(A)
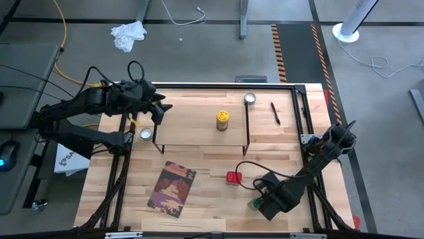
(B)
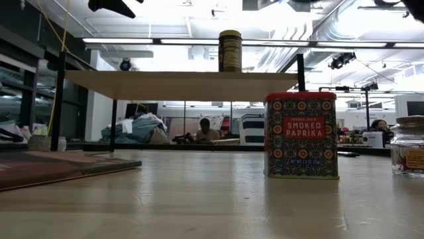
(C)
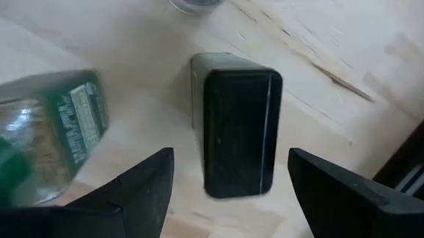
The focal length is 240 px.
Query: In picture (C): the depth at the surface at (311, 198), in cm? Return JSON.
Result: {"estimate_cm": 8.7}
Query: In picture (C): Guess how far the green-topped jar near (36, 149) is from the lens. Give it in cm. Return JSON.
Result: {"estimate_cm": 8.3}
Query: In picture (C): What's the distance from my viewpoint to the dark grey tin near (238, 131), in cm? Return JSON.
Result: {"estimate_cm": 9.6}
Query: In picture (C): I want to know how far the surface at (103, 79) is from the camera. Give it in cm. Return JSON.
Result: {"estimate_cm": 16.1}
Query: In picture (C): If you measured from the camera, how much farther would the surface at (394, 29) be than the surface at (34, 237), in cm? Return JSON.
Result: {"estimate_cm": 14.4}
